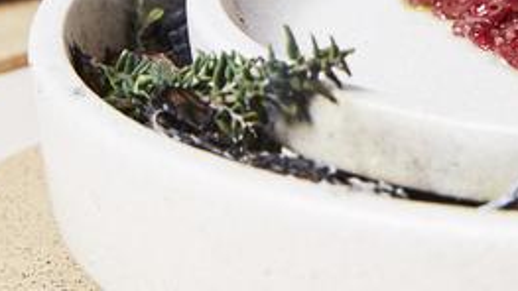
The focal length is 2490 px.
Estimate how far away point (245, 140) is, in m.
0.495
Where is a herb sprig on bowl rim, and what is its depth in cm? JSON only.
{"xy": [221, 89], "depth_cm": 49.8}
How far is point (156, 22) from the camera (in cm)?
57.7
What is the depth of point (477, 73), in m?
0.541
